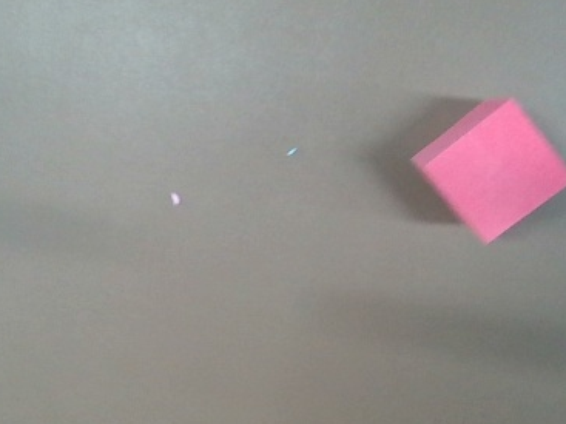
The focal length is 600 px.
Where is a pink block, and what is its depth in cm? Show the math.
Position in the image: (491, 165)
Edges: (449, 203), (540, 131)
Apparent span = sqrt((540 - 449)**2 + (203 - 131)**2) = 116 px
Real span ~ 6.3 cm
Depth = focal length * real span / apparent span = 600 * 6.3 / 116 = 32.6 cm
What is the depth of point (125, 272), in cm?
45.1
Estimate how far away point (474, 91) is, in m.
0.39
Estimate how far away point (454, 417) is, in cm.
44.7
